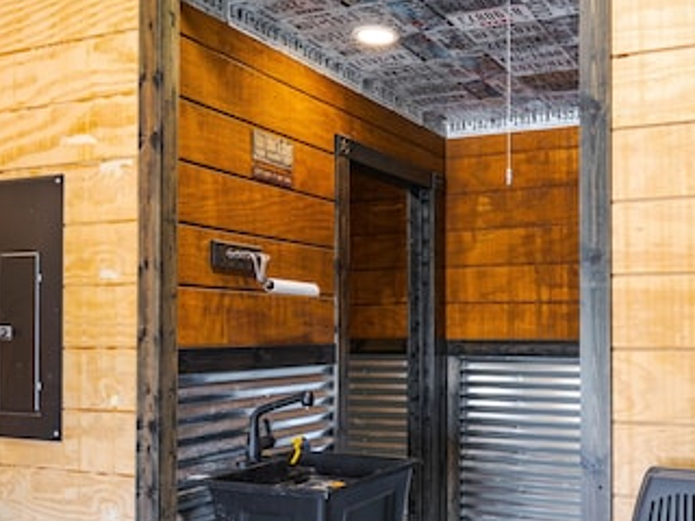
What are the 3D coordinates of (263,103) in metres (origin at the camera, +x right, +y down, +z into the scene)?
(-0.29, -0.57, 2.99)

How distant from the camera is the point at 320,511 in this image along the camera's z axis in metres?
2.23

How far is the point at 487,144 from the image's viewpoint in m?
4.30

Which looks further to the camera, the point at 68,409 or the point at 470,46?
the point at 470,46

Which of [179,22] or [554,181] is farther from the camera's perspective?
[554,181]

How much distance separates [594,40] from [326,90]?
1788 millimetres

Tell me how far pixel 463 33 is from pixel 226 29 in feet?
3.07

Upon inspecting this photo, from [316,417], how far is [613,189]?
1773 millimetres

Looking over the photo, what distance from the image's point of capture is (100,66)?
2.54 meters

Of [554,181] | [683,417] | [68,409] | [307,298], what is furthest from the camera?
[554,181]

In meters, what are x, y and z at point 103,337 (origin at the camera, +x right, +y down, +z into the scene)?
(-0.72, 0.24, 2.47)

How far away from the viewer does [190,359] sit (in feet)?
8.24

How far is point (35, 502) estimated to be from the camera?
8.42ft

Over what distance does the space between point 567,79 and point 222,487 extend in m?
2.41

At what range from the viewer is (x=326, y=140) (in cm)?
338

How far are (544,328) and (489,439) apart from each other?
0.69m

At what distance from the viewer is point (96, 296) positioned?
249 centimetres

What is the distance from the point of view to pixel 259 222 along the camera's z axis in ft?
9.52

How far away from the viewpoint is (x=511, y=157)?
4.20m

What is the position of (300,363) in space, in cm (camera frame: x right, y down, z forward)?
(-17, 41, 305)

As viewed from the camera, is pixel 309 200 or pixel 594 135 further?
pixel 309 200

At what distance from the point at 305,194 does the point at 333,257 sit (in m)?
0.30

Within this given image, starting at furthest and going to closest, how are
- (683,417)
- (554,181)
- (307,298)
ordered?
1. (554,181)
2. (307,298)
3. (683,417)
